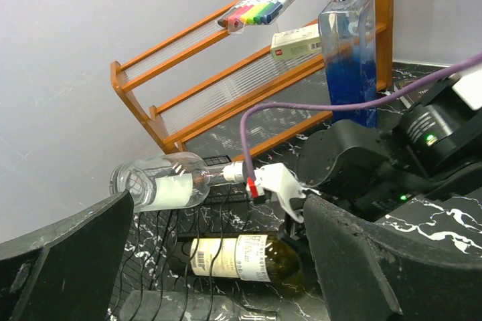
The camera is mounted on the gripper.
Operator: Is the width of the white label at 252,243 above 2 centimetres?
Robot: Yes.
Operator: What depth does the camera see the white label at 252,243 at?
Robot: Roughly 42.7 centimetres.
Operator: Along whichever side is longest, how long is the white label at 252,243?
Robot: Roughly 6.4 centimetres.
